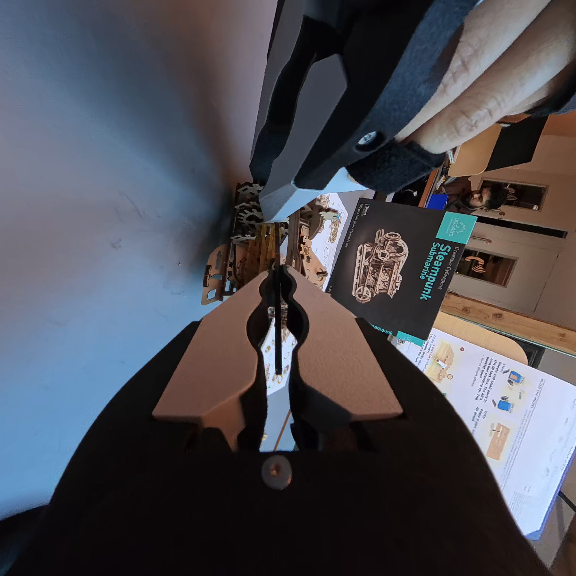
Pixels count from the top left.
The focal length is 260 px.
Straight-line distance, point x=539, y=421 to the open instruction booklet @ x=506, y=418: 58 millimetres.
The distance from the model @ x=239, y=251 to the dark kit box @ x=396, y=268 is 303 millimetres.
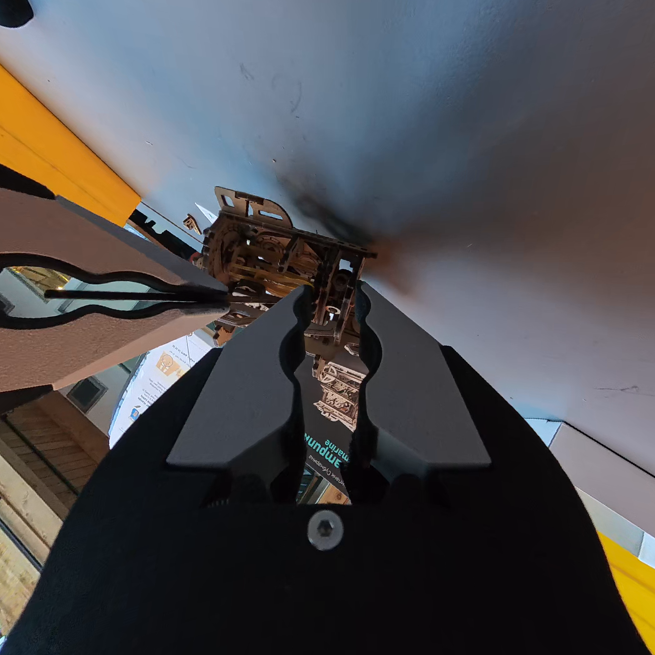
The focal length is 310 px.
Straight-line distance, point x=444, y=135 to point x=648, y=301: 73 millimetres.
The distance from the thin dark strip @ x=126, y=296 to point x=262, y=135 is 88 millimetres.
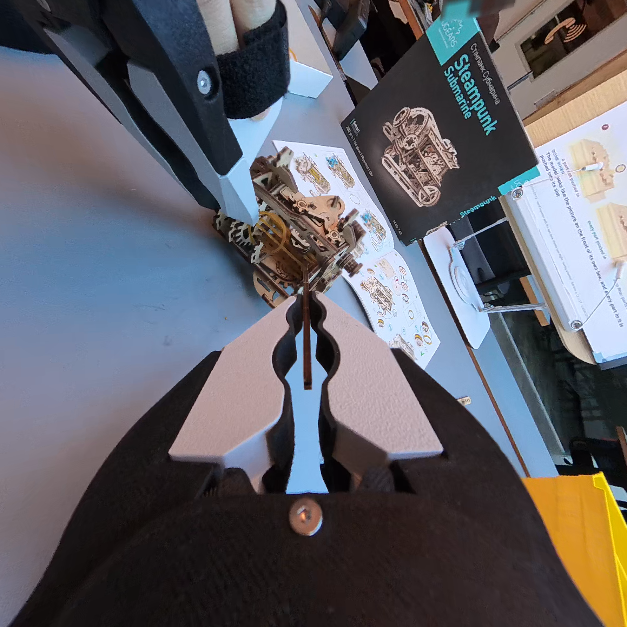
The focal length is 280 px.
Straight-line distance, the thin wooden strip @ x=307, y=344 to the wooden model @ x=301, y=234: 72 millimetres.
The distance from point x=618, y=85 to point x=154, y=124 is 520 millimetres.
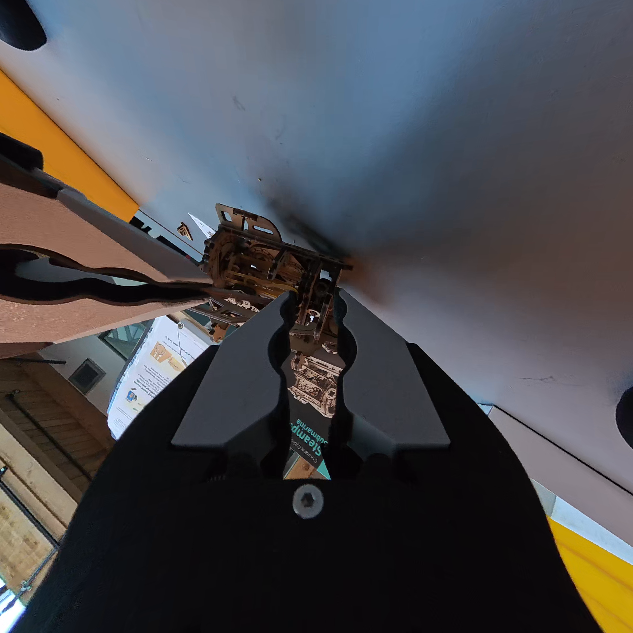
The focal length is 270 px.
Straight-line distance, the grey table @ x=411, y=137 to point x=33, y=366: 5891 millimetres.
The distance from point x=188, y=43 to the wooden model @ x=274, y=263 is 91 millimetres.
